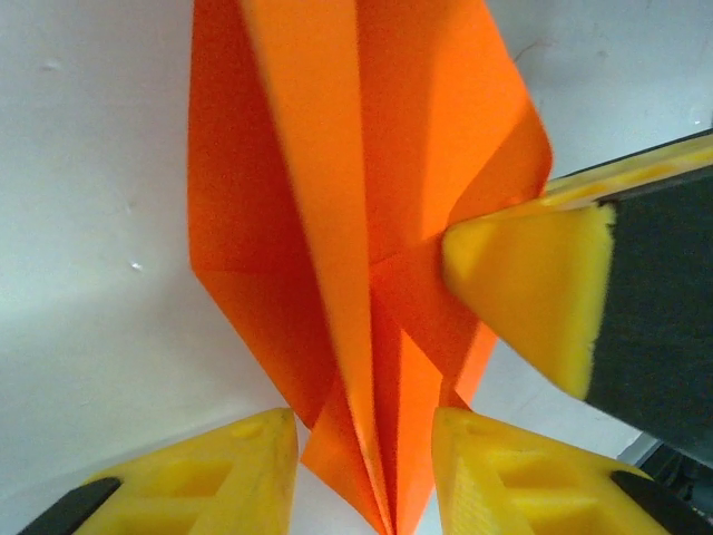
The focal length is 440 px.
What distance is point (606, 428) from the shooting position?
24.5 centimetres

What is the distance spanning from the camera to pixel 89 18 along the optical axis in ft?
0.238

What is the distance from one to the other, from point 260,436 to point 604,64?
0.574ft

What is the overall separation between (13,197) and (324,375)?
69mm

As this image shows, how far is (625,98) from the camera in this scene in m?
0.177

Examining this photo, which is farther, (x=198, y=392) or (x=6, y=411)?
(x=198, y=392)

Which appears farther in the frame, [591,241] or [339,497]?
[339,497]

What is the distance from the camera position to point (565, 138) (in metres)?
0.159

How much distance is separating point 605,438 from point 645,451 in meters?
0.075

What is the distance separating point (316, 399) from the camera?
4.08 inches

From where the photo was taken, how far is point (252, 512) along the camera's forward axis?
2.40 inches

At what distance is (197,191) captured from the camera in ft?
0.288

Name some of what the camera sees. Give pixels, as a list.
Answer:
- orange paper (423,134)

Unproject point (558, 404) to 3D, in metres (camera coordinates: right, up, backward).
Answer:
(0.095, -0.064, -0.204)

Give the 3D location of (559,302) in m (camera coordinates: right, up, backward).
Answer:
(0.035, -0.006, -0.075)

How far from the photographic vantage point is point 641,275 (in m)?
0.068

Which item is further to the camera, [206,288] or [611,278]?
[206,288]
